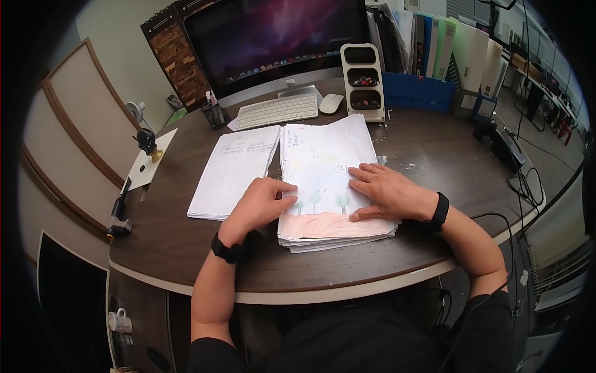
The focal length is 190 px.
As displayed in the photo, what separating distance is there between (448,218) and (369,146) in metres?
0.232

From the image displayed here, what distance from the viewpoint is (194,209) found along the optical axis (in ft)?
1.371

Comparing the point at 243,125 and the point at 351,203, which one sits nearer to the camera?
the point at 351,203

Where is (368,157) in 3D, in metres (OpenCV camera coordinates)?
(0.131, -0.073, 0.391)

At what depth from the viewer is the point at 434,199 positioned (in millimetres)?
253

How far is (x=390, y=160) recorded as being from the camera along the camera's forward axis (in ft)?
1.361

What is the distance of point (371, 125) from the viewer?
19.36 inches

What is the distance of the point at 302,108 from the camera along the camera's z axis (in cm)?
55.5

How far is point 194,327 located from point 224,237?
207 mm

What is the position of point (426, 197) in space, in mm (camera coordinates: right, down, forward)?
(186, 8, 257)

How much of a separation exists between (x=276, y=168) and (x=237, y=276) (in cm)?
26.7

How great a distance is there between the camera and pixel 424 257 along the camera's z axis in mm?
289

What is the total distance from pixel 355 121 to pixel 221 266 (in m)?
0.421

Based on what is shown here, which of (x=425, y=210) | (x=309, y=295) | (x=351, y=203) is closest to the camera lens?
(x=425, y=210)

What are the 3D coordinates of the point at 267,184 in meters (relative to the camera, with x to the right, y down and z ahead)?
(-0.063, -0.012, 0.300)

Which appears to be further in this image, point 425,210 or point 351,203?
point 351,203

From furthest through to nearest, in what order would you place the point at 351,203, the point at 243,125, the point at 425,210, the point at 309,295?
the point at 243,125 → the point at 351,203 → the point at 309,295 → the point at 425,210

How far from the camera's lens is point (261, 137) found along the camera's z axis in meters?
0.518

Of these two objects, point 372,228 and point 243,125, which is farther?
point 243,125

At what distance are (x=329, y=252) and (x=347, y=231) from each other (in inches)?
1.97

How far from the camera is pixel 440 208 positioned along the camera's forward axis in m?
0.243

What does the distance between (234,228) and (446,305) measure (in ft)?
1.695

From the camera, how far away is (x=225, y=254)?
262 mm
